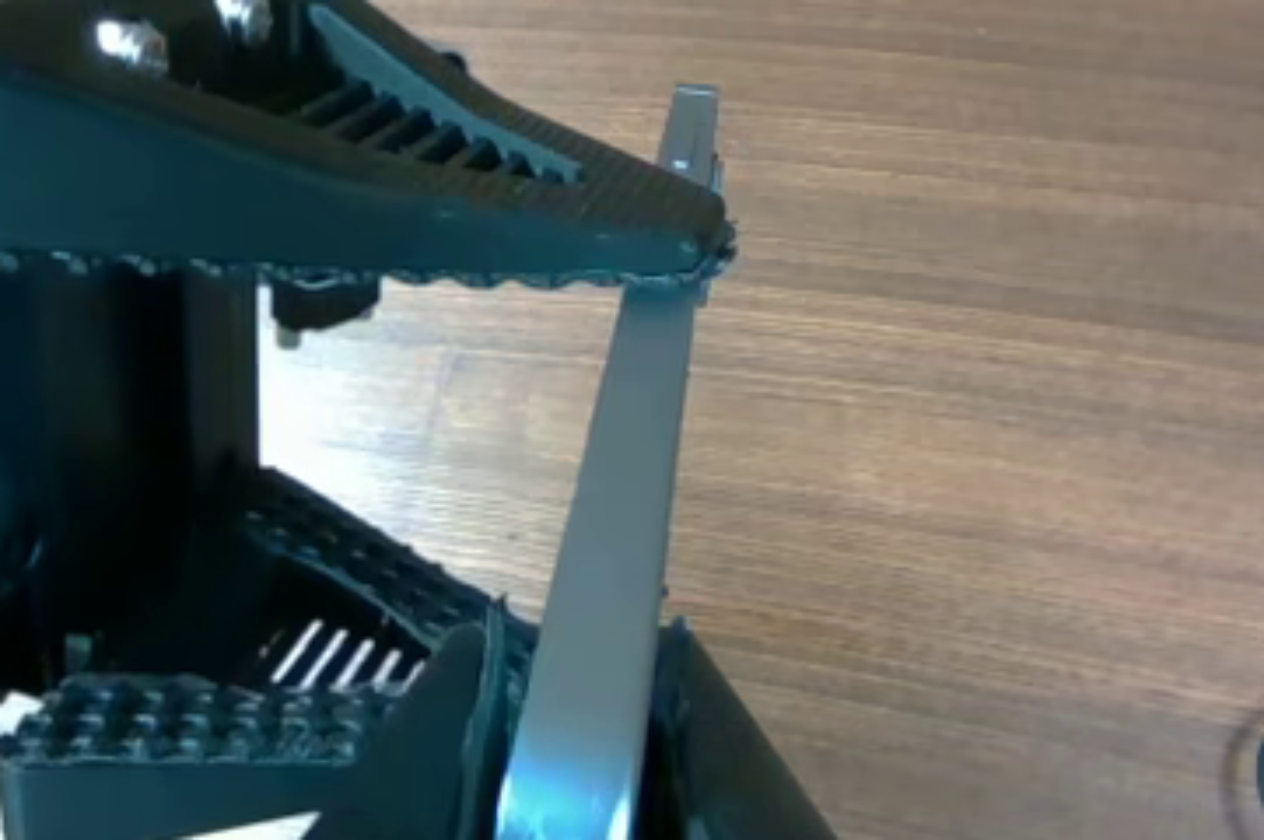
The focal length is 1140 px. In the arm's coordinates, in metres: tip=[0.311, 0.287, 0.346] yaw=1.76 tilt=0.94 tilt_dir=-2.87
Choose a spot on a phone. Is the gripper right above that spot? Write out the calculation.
Phone: at (639, 407)
Where the gripper would land: (571, 680)
Offset right in the image ≈ 0.006 m
Offset up in the image ≈ 0.022 m
Image right, in the arm's axes = (cos(yaw), sin(yaw)) = (cos(1.76), sin(1.76)) = (-0.188, 0.982)
Image up, in the arm's axes = (-sin(yaw), cos(yaw)) = (-0.982, -0.188)
Move = offset right × image right + offset up × image up = 0.006 × (-0.188, 0.982) + 0.022 × (-0.982, -0.188) = (-0.023, 0.002) m
Target = tip + move = (0.311, 0.287) + (-0.023, 0.002) = (0.288, 0.289) m
Distance to move = √((-0.023)² + 0.002²) = 0.023 m
Lined up (within 0.02 m)? 0.023 ≥ 0.02, so no
